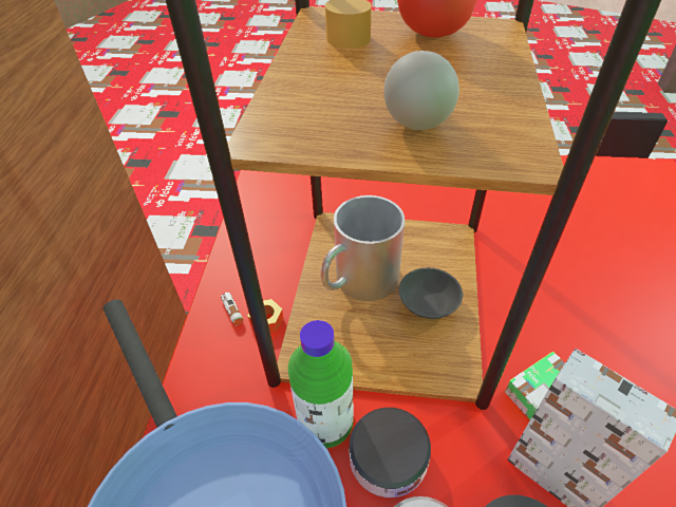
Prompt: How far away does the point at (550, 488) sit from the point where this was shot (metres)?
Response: 0.484

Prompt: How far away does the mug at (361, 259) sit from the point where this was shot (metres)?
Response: 0.602

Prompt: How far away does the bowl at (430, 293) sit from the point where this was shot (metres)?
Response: 0.661

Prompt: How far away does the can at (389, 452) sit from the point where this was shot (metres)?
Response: 0.493

